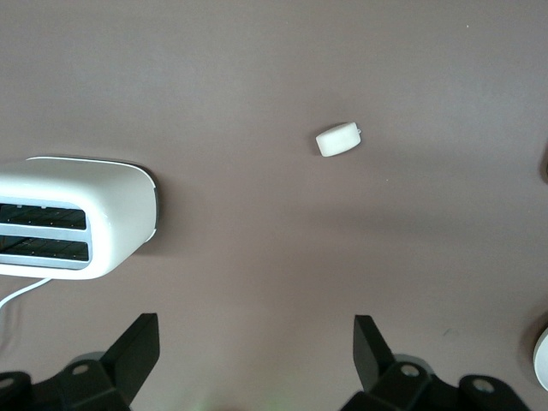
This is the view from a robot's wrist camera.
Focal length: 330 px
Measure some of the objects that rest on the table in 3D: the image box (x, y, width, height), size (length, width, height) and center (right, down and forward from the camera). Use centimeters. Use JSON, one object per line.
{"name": "white round object", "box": [316, 122, 44, 35], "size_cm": [6.4, 3.7, 3.4], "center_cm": [9.8, -10.1, 50.6]}

